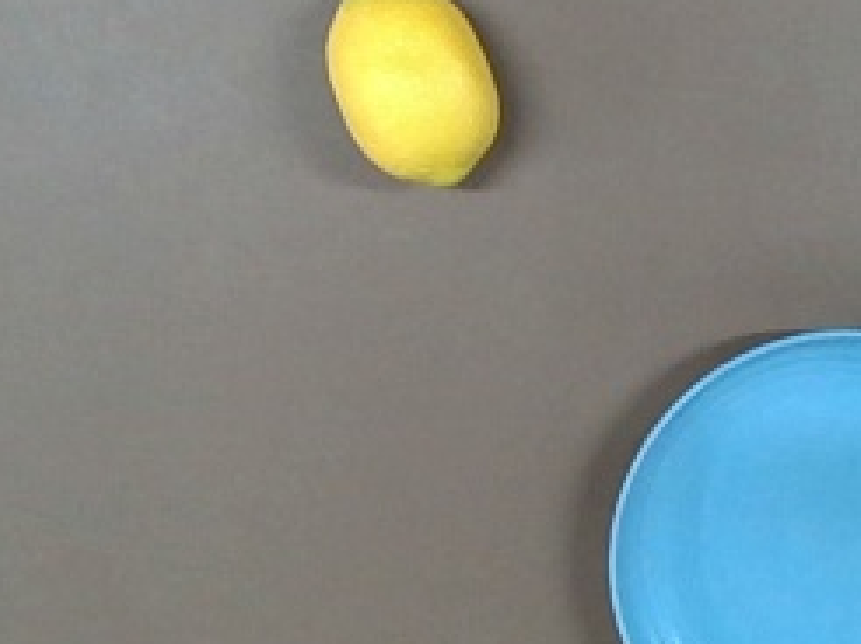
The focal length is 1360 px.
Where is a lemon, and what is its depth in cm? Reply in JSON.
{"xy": [407, 71], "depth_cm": 52.4}
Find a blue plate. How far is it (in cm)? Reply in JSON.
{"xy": [845, 509], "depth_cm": 59.3}
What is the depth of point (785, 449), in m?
0.591
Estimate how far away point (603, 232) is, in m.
0.592
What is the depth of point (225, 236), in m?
0.590
